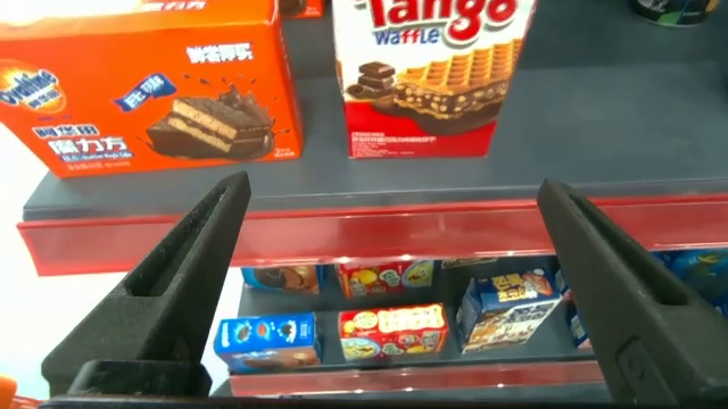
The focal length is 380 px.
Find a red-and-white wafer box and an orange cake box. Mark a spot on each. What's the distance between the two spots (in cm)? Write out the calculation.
Red-and-white wafer box: pixel (427, 68), depth: about 19.8 cm
Orange cake box: pixel (149, 84), depth: about 19.8 cm
Difference across the image: about 14.6 cm
Depth difference = 19.8 - 19.8 = 0.0 cm
Total distance = sqrt(difference across the image^2 + depth difference^2) = sqrt(14.6^2 + 0.0^2) = 14.6 cm
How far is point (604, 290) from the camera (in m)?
0.091
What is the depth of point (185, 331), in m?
0.084
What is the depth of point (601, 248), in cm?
9.3
